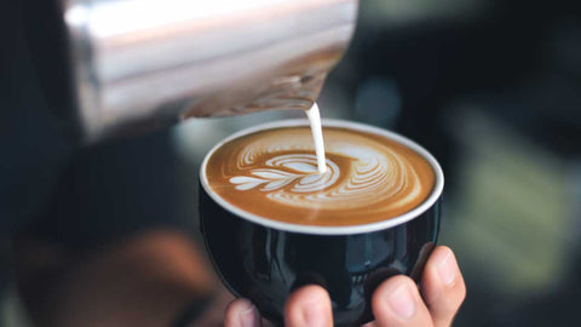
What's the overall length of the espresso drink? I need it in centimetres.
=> around 9.6 cm
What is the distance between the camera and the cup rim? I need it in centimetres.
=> around 25.4 cm
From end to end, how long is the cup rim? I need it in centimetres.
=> around 9.2 cm
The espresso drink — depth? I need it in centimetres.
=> around 29.2 cm
